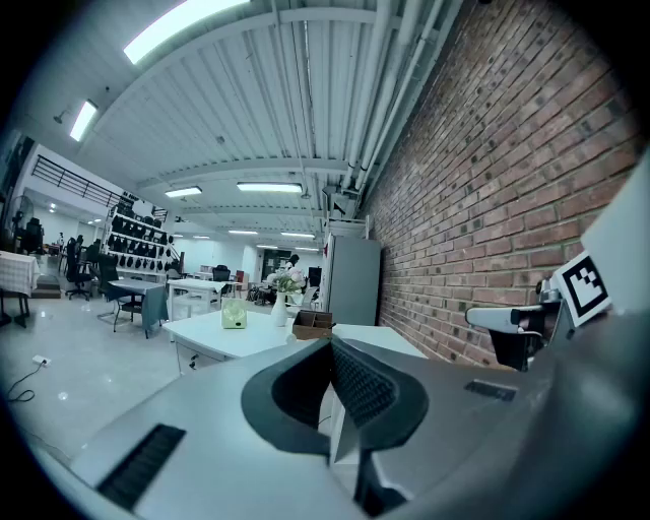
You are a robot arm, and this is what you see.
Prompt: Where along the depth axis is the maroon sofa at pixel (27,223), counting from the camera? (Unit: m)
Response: Not found

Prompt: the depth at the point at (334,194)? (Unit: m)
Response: 2.67

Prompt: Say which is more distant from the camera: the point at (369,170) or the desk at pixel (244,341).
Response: point at (369,170)

